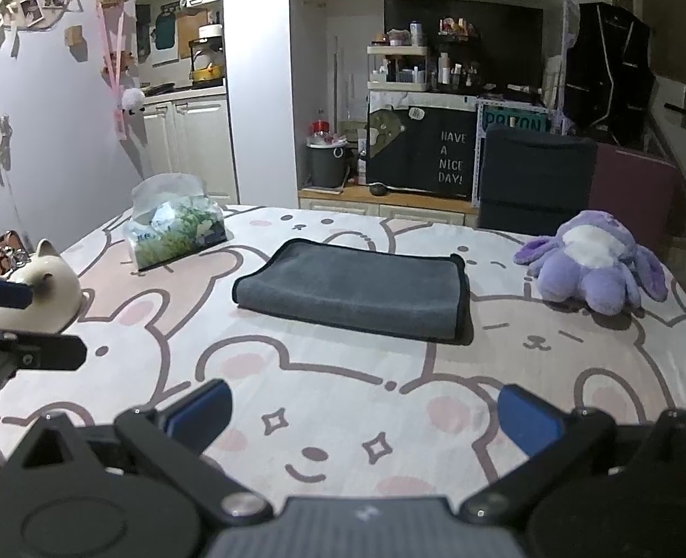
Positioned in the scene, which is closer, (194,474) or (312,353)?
(194,474)

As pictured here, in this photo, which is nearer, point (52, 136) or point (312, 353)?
point (312, 353)

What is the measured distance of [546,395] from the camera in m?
0.39

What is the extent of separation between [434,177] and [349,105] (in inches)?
31.51

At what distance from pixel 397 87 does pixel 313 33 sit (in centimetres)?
67.7

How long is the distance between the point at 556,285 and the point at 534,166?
834 mm

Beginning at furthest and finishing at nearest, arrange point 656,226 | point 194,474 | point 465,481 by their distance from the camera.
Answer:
point 656,226, point 465,481, point 194,474

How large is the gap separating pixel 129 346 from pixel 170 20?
10.305 feet

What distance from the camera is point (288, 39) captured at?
1981 mm

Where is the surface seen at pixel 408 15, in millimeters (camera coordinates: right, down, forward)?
(368, -1590, 2095)

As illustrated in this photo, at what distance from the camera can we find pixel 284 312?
1.702 feet

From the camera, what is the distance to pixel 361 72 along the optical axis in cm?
240.4

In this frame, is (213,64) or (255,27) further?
(213,64)

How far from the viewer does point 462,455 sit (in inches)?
13.13

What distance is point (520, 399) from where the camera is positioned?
112 mm

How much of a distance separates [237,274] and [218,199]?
2243 millimetres

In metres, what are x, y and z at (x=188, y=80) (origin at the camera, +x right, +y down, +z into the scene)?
(-1.162, -1.473, 2.657)

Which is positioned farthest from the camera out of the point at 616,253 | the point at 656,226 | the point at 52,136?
the point at 656,226

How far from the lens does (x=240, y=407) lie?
395 millimetres

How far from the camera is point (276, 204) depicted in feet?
8.35

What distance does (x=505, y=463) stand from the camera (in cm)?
31.9

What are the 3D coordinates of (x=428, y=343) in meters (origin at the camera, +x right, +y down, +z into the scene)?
(0.100, 0.075, 0.471)

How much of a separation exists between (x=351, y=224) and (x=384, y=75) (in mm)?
1657
